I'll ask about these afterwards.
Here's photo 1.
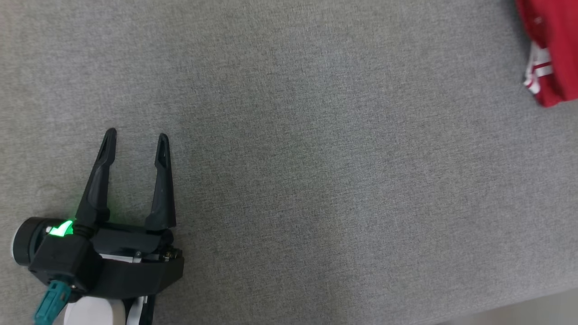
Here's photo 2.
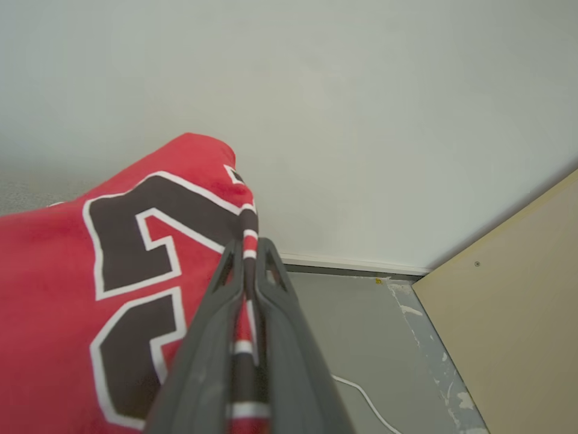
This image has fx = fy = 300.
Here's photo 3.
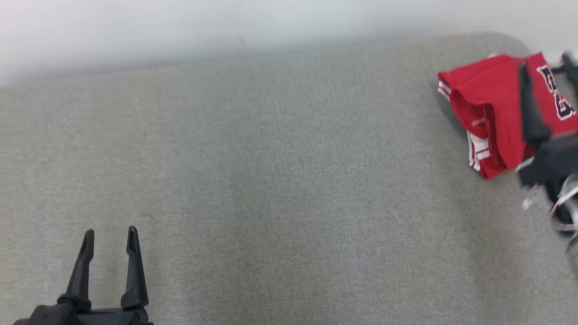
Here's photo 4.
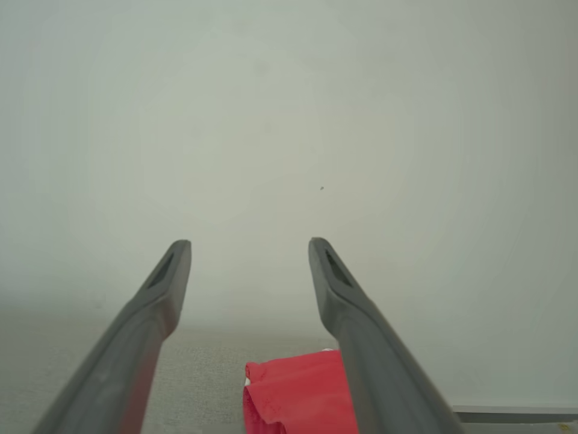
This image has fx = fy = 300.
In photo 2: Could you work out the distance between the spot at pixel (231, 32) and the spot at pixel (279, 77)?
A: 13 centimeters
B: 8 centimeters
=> B
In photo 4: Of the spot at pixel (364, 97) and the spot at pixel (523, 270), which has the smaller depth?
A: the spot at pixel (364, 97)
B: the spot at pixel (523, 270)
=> A
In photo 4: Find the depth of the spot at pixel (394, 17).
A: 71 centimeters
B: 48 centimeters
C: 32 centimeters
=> B
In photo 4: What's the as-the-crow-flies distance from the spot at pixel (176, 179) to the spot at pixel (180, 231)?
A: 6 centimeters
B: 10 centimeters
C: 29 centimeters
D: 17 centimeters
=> B
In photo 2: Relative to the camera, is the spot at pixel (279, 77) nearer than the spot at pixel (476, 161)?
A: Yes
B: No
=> A
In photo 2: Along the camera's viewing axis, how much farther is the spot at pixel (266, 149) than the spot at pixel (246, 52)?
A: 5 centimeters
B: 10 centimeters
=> B
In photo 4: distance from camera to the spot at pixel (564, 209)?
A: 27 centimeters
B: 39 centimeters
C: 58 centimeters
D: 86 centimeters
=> C
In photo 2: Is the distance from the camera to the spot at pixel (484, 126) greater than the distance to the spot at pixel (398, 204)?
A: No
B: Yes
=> A
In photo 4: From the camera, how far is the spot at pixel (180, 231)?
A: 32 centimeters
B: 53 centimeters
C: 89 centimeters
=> B
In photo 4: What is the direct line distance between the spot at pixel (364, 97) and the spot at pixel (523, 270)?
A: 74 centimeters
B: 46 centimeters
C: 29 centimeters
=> B
